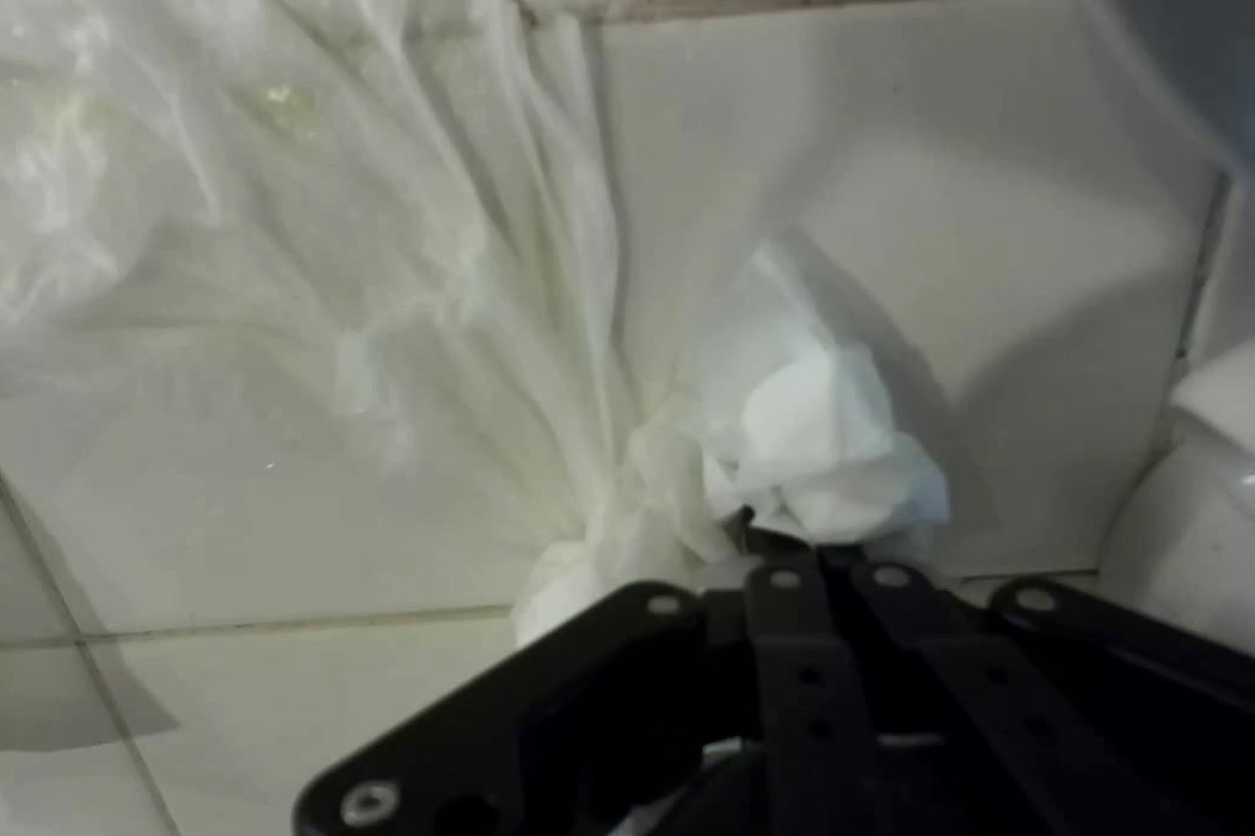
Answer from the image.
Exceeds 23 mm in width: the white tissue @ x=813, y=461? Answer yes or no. Yes.
